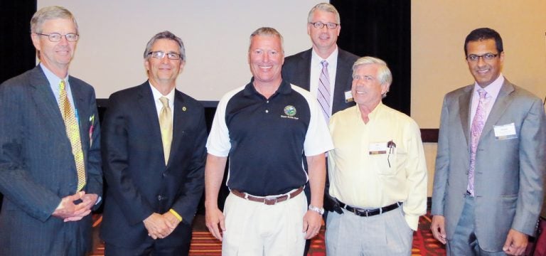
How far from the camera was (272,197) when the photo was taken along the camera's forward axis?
2.49m

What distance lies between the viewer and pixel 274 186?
2.47 meters

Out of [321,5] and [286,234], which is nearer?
[286,234]

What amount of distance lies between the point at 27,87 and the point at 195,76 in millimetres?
3559

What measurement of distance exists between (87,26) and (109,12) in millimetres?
309

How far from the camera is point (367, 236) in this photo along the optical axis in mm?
2514

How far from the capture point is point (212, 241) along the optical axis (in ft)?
16.4

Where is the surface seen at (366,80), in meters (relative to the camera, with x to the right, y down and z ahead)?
(0.51, -0.26, 2.59)

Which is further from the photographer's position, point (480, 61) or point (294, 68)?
point (294, 68)

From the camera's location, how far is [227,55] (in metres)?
5.80

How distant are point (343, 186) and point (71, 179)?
54.9 inches

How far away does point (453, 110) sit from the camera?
278 cm

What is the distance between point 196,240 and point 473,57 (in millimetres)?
3452

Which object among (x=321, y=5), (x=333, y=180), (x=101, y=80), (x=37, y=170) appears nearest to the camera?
(x=37, y=170)

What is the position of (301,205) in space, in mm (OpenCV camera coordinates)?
(151, 415, 2547)

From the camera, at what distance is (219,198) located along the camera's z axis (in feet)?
20.2

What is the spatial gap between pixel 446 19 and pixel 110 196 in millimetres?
5298

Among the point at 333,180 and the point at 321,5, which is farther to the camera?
the point at 321,5

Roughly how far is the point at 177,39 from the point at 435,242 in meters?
3.50

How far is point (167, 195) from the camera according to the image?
2574 mm

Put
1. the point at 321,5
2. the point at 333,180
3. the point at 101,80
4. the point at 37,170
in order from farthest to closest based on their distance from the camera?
the point at 101,80 → the point at 321,5 → the point at 333,180 → the point at 37,170

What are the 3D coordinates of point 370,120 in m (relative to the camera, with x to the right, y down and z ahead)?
(0.54, -0.04, 2.59)

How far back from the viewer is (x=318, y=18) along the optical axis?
3.12m
